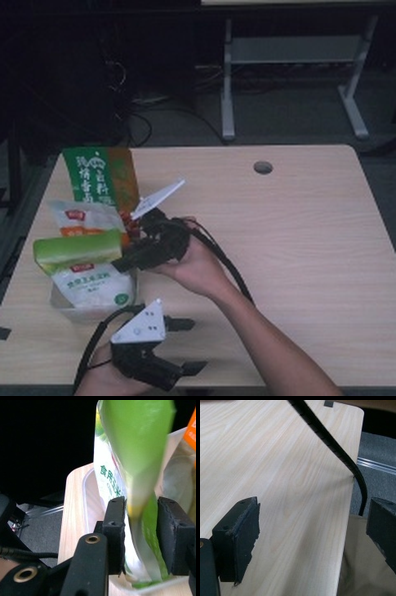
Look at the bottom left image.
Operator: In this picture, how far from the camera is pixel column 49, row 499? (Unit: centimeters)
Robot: About 133.4 centimeters.
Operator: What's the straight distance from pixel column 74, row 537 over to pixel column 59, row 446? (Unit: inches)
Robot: About 28.9 inches.
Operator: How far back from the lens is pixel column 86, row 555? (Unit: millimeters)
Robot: About 62 millimeters.
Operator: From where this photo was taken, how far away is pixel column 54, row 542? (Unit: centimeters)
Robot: About 117.1 centimeters.
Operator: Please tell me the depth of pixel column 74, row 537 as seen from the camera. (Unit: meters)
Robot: About 0.294 meters.
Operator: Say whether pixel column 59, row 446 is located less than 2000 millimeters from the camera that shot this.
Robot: Yes.
